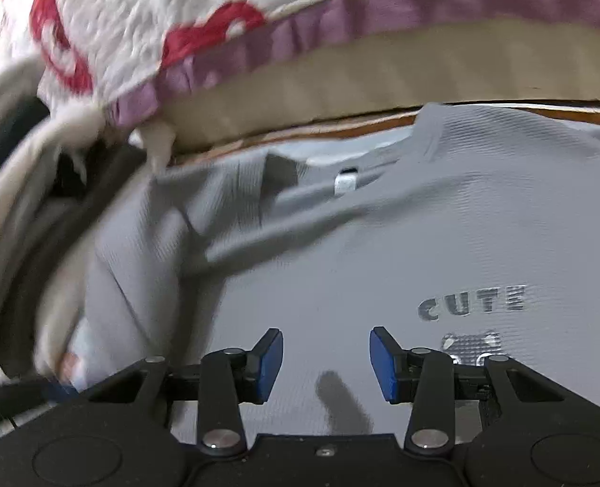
1. In this image, is point 345,64 over 19 cm away from the camera? True or false?
True.
2. What is the true 3D distance from point 345,64 to point 586,104? (in cm)
23.5
3. Tell me the distance from the camera to point 194,4. (in cm)
29.3
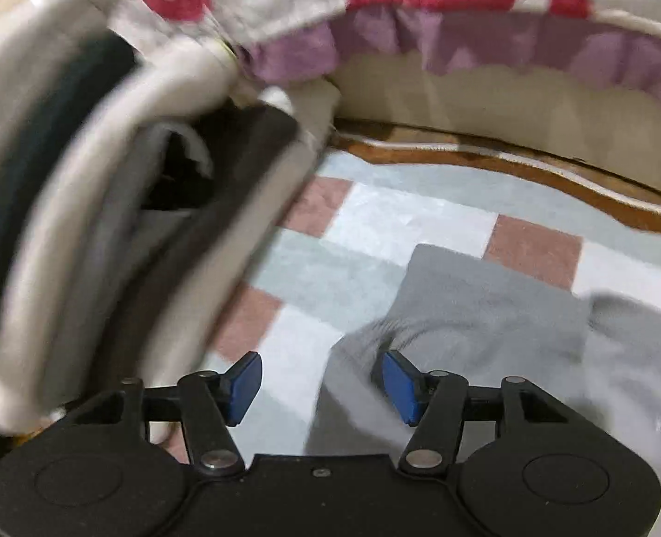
4. In this image, is point 600,357 over 30 cm away from the camera? True or false?
False.
5. What is the true 3D distance from point 600,357 to point 301,157? (in cm)
30.1
6. Tell me the distance from the camera to point 315,225. (in cm)
31.7
